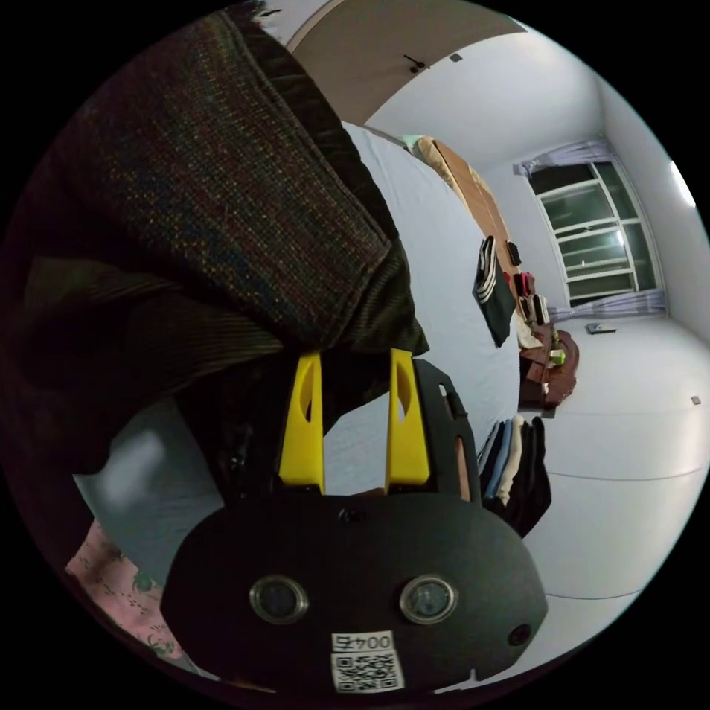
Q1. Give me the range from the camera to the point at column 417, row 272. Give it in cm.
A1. 37.9

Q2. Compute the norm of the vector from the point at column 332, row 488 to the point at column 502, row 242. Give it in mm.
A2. 2495

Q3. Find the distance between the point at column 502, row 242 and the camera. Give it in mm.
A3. 1665

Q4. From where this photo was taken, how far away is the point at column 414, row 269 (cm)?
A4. 37.8

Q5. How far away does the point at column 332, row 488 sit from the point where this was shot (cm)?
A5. 23.9

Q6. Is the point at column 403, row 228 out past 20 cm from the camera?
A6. Yes

